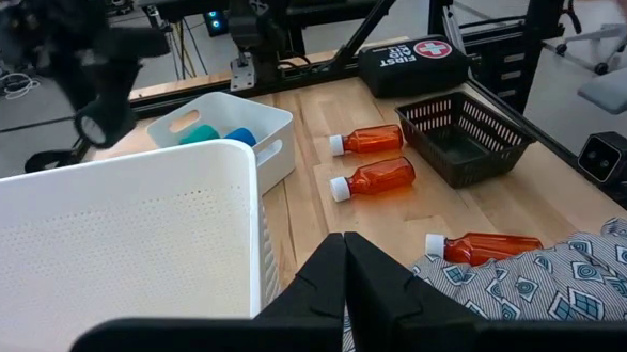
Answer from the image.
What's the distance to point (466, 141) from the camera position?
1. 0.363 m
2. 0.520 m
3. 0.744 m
2.
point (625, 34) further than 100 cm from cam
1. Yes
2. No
1.
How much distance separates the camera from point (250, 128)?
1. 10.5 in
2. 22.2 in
2.
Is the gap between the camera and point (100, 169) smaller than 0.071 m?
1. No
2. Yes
1.
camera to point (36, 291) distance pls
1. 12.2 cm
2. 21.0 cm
2.
